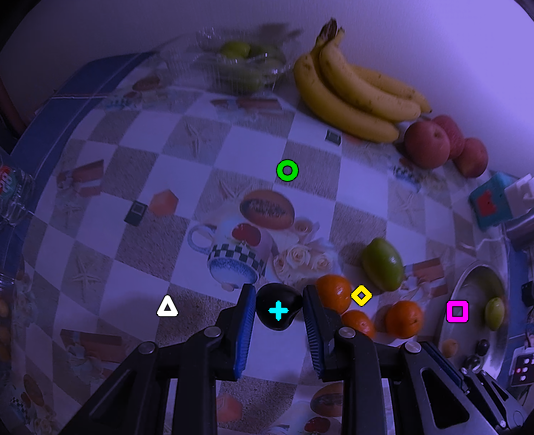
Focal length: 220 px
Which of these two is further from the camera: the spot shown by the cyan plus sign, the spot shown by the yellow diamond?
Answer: spot shown by the yellow diamond
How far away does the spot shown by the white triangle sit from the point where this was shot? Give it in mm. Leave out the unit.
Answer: 168
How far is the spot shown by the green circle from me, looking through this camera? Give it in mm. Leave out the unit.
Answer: 229
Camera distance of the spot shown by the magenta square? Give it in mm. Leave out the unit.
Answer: 191
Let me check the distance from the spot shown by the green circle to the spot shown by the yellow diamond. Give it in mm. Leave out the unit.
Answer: 148
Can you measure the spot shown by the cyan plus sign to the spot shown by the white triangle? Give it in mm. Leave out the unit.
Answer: 111
